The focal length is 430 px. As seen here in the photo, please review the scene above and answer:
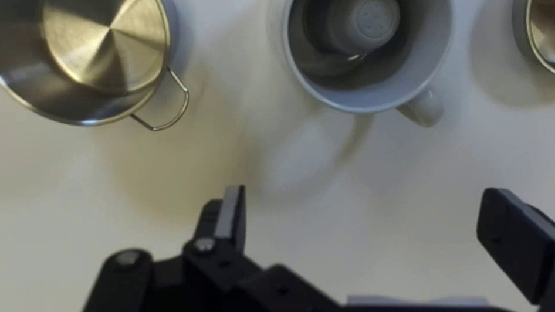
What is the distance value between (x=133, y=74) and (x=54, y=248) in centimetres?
14.7

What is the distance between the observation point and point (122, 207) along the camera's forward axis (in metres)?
0.32

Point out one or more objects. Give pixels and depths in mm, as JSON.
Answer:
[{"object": "white mug", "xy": [435, 54], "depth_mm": 208}, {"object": "steel pot", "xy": [74, 31], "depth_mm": 272}]

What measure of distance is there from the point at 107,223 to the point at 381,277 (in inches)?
8.59

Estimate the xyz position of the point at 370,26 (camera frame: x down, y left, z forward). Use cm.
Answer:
(-6.2, -4.4, 20.4)

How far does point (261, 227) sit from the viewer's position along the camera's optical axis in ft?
1.08

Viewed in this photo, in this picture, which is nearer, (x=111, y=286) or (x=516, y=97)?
(x=111, y=286)

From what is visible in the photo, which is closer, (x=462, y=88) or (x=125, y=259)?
(x=125, y=259)

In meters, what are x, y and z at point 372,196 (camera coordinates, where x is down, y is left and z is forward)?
(0.031, -0.072, 0.327)

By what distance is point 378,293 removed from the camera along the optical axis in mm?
355

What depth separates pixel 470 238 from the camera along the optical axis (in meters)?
0.34

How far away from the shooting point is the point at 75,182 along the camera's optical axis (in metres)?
0.31

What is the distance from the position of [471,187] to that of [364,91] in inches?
6.06

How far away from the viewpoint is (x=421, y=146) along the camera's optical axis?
1.038ft

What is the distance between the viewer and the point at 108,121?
9.00 inches

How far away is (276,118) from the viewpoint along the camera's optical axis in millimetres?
302

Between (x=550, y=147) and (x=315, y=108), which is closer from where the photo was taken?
(x=315, y=108)

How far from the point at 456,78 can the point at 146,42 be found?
0.695 ft
